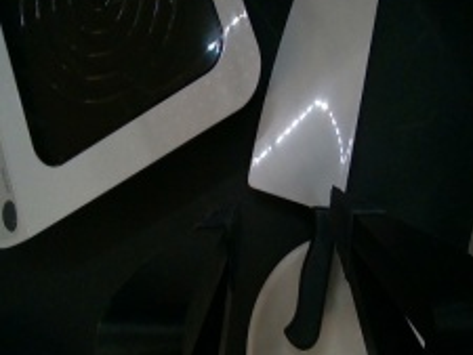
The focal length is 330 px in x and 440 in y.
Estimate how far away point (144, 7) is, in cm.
17.3
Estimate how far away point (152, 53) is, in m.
0.17
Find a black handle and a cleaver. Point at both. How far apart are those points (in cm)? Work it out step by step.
Black handle: at (303, 330), depth ≈ 16.8 cm
Cleaver: at (303, 145), depth ≈ 18.2 cm
Difference across the image ≈ 7.1 cm
Depth difference = 18.2 - 16.8 = 1.4 cm
Total distance = sqrt(difference across the image^2 + depth difference^2) = sqrt(7.1^2 + 1.4^2) = 7.2 cm
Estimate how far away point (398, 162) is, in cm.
17.7
